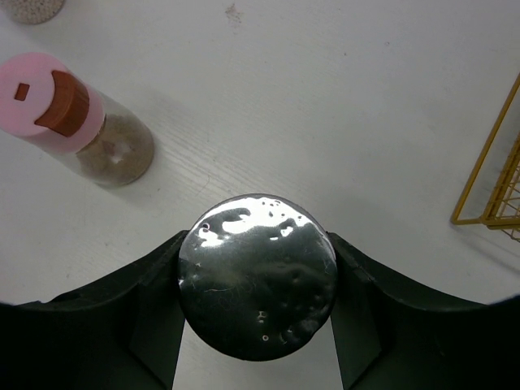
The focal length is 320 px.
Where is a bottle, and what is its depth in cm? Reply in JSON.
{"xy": [51, 110], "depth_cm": 16.1}
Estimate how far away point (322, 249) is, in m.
0.108
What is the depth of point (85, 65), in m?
0.277
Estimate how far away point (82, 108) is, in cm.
17.1
